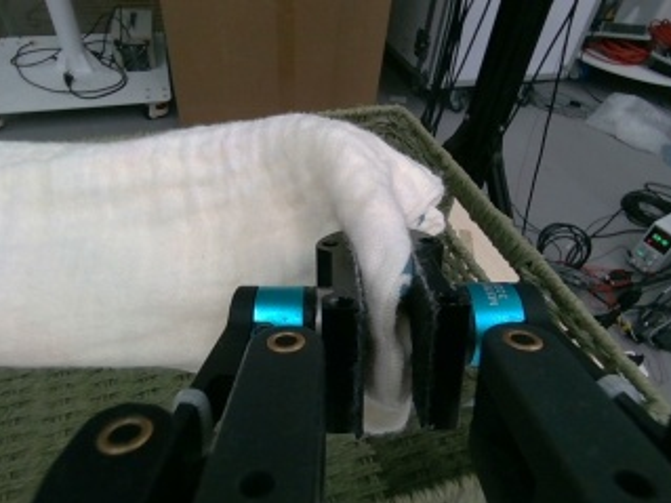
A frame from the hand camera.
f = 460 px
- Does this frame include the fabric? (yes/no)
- yes
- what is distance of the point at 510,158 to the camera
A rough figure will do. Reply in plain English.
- In camera coordinates, the point at 510,158 has a depth of 72 inches.
